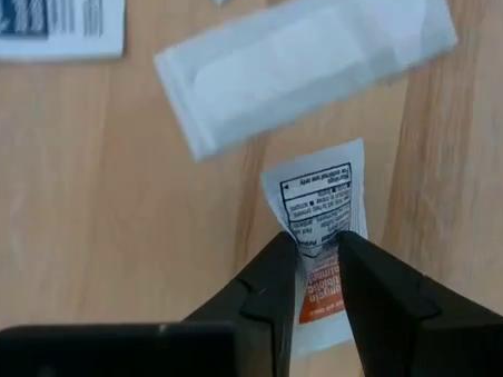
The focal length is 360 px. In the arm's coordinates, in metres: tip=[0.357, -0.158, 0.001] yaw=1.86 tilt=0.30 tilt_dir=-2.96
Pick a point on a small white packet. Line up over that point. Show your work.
Small white packet: at (316, 215)
Going straight down, the gripper lands at: (313, 243)
Offset right in the picture ≈ 0.001 m
Offset up in the picture ≈ 0.009 m
Picture right, in the arm's axes = (cos(yaw), sin(yaw)) = (cos(1.86), sin(1.86)) = (-0.285, 0.958)
Picture up, in the arm's axes = (-sin(yaw), cos(yaw)) = (-0.958, -0.285)
Move = offset right * picture right + offset up * picture up = 0.001 * (-0.285, 0.958) + 0.009 * (-0.958, -0.285) = (-0.009, -0.002) m
Goal = tip + move = (0.357, -0.158) + (-0.009, -0.002) = (0.348, -0.160) m
Length of the move = sqrt((-0.009)^2 + (-0.002)^2) = 0.009 m
Already lined up (within 0.02 m)? 0.009 < 0.02, so yes
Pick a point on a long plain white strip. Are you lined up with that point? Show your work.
Long plain white strip: at (299, 59)
Going straight down, the gripper lands at: (313, 243)
Offset right in the picture ≈ -0.004 m
Offset up in the picture ≈ 0.057 m
Picture right, in the arm's axes = (cos(yaw), sin(yaw)) = (cos(1.86), sin(1.86)) = (-0.285, 0.958)
Picture up, in the arm's axes = (-sin(yaw), cos(yaw)) = (-0.958, -0.285)
Move = offset right * picture right + offset up * picture up = -0.004 * (-0.285, 0.958) + 0.057 * (-0.958, -0.285) = (-0.053, -0.020) m
Goal = tip + move = (0.357, -0.158) + (-0.053, -0.020) = (0.304, -0.178) m
Length of the move = sqrt((-0.053)^2 + (-0.020)^2) = 0.057 m
Lined up (within 0.02 m)? 0.057 >= 0.02, so no
